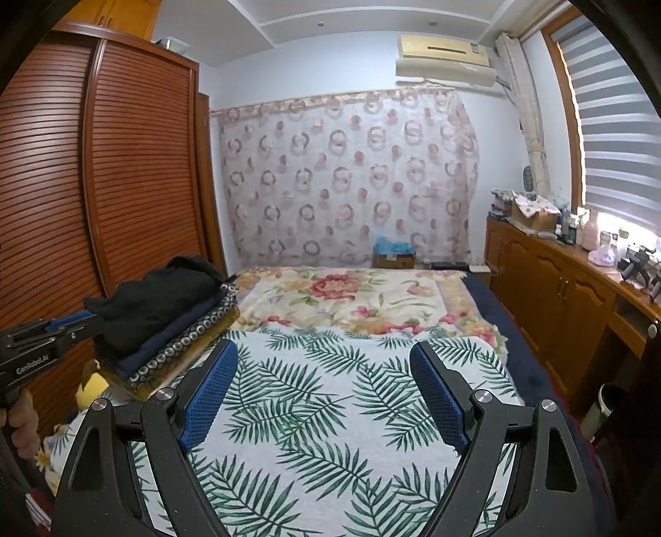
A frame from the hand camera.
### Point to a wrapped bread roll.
Wrapped bread roll not visible.

